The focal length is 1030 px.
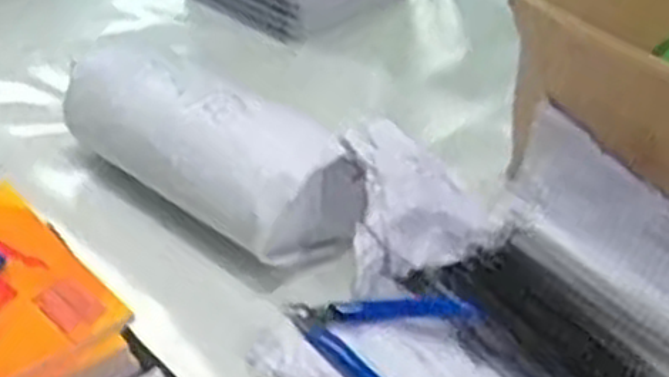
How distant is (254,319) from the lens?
68.1 centimetres

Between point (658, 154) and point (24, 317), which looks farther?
point (658, 154)

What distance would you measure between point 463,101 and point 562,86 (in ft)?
0.85

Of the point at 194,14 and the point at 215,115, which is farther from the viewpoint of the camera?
the point at 194,14

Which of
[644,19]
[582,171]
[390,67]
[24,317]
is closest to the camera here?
[24,317]

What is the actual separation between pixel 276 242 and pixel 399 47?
0.33 metres

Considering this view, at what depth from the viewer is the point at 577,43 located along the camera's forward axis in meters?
0.65

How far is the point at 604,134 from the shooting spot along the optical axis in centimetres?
67.0

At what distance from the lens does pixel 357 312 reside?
0.67 m

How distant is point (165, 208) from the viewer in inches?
29.46

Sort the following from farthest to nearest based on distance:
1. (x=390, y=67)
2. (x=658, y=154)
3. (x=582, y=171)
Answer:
(x=390, y=67), (x=582, y=171), (x=658, y=154)

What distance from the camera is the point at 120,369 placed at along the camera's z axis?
0.48m

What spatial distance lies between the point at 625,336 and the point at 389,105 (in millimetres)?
385

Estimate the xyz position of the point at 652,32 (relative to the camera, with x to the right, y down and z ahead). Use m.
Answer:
(0.252, -0.126, 0.850)

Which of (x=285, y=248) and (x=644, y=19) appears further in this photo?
(x=644, y=19)

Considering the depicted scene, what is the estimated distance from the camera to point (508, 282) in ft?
2.26

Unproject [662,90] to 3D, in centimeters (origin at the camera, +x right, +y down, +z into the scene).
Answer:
(18.4, -5.6, 60.6)

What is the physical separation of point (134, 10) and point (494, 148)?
0.48m

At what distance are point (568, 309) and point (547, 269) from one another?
0.03 meters

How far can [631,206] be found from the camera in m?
0.68

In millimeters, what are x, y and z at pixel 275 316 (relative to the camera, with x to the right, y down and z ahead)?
(-39, 83, 672)

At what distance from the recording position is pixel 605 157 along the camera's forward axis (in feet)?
2.27

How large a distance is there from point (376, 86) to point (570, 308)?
1.183 ft
